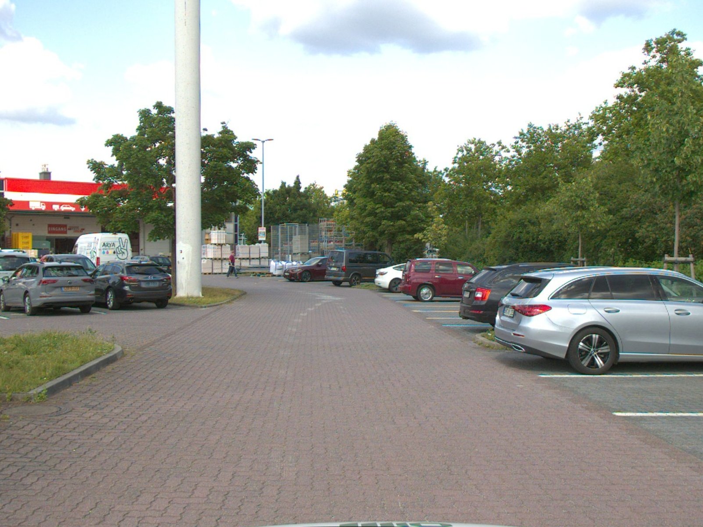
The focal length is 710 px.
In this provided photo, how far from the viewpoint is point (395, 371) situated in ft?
32.5

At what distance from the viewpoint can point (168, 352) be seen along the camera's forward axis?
11685 millimetres

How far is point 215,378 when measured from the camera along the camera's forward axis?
30.3 feet

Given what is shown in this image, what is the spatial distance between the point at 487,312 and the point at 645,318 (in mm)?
5141

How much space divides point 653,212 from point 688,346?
1940 cm

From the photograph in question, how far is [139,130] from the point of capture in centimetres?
2873

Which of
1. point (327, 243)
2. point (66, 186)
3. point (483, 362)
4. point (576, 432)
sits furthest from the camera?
point (66, 186)

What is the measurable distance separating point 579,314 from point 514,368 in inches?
48.8

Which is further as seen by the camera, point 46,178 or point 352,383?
point 46,178

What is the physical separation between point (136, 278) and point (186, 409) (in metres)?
15.1

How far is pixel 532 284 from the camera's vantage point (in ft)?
34.1

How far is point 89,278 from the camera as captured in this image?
2029 centimetres

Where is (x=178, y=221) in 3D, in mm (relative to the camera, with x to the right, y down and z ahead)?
(-6299, -1439, 25926)

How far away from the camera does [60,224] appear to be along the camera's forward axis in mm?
78131

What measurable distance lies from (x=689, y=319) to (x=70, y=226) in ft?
255

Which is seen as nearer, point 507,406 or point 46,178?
point 507,406

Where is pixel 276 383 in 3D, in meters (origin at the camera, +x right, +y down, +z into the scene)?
(-0.94, 1.43, 8.92)

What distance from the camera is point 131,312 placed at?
2162 centimetres

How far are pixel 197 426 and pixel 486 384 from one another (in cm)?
388

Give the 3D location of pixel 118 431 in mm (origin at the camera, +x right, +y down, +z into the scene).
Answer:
(-2108, 1453, 6447)

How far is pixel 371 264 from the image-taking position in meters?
40.0

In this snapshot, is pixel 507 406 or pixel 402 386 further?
pixel 402 386

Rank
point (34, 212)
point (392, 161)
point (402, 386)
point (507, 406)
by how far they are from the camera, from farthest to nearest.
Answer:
point (34, 212) > point (392, 161) > point (402, 386) > point (507, 406)
